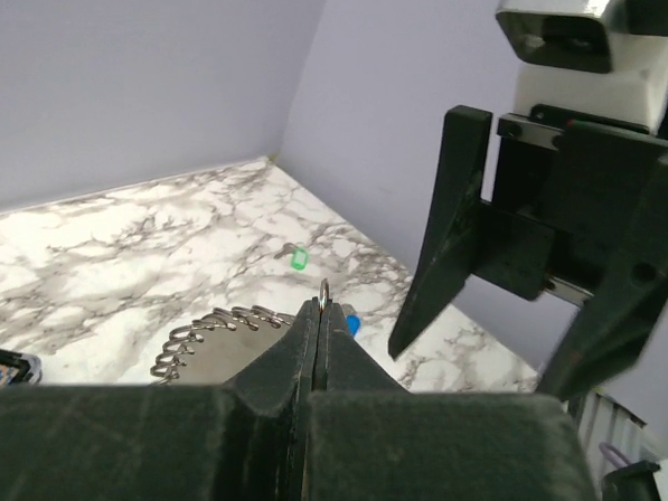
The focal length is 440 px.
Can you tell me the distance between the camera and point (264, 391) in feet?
0.248

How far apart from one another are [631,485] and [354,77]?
707 mm

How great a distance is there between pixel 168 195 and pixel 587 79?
65.4 cm

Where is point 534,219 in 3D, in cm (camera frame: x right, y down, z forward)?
(9.8, -1.5, 21.2)

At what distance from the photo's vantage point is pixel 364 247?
791 millimetres

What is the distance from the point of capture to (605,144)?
0.173 meters

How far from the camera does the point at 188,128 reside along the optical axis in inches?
28.72

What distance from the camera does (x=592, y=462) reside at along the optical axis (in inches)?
23.14

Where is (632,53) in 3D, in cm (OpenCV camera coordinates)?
(11.1, -7.3, 16.0)

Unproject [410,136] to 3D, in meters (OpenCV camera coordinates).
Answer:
(0.132, -0.197, 0.762)

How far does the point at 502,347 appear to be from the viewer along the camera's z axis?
0.715 m

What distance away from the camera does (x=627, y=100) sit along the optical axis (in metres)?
0.171

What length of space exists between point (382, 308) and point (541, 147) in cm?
50.4

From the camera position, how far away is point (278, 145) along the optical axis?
3.092 feet

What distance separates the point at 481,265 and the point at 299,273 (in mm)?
454

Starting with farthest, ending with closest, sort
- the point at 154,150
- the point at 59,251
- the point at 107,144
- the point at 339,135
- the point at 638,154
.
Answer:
the point at 339,135 → the point at 154,150 → the point at 107,144 → the point at 59,251 → the point at 638,154

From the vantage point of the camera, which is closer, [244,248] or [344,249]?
[244,248]

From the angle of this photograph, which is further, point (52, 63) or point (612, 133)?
point (52, 63)

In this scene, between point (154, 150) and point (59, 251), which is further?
point (154, 150)

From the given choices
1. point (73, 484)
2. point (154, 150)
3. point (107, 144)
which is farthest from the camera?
point (154, 150)

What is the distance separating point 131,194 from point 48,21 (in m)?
0.257

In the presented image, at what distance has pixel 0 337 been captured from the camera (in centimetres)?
44.4

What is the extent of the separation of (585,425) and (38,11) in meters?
0.880
